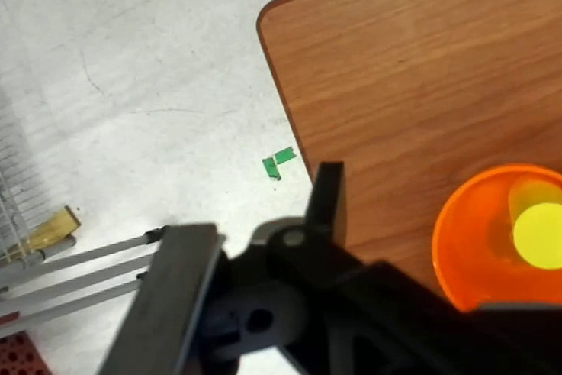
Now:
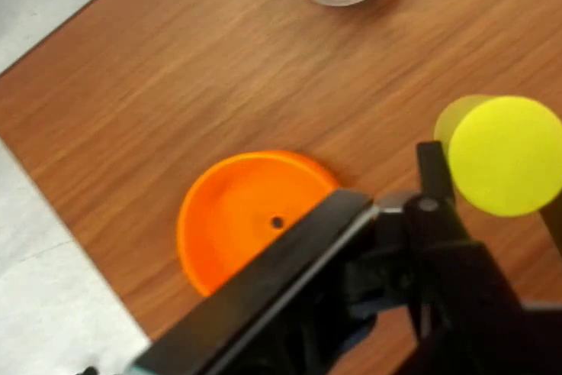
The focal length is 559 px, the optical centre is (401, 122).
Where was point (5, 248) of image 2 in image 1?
[121, 96]
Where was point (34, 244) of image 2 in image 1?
[147, 101]
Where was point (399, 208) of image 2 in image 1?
on the gripper
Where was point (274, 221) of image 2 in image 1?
hidden
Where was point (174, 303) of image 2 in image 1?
hidden
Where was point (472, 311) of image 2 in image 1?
on the gripper
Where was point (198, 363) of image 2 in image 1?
on the gripper
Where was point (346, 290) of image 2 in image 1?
on the gripper
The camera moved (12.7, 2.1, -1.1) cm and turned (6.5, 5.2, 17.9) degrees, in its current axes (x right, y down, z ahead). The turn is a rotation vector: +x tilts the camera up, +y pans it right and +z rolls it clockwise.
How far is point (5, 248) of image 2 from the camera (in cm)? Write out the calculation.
Match in image 1: (121, 96)
Lens distortion: small
Without the rotation = (121, 96) rotated by (-6.5, -5.2, -17.9) degrees = (68, 260)
Shift in x = 68 − 5 = 63 px
Pixels from centre = 68 − 401 = -333 px
Depth = (focal length × move right − pixels from centre × move ahead) / shift = (559 × 12.7 − (-333) × (-1.1)) / 63 = (7099.3 − 366.3) / 63 = 6733 / 63 = 106.9 cm
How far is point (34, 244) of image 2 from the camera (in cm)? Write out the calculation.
Match in image 1: (147, 101)
Lens distortion: small
Without the rotation = (147, 101) rotated by (-6.5, -5.2, -17.9) degrees = (97, 256)
Shift in x = 97 − 34 = 63 px
Pixels from centre = 97 − 401 = -304 px
Depth = (focal length × move right − pixels from centre × move ahead) / shift = (559 × 12.7 − (-304) × (-1.1)) / 63 = (7099.3 − 334.4) / 63 = 6764.9 / 63 = 107.4 cm
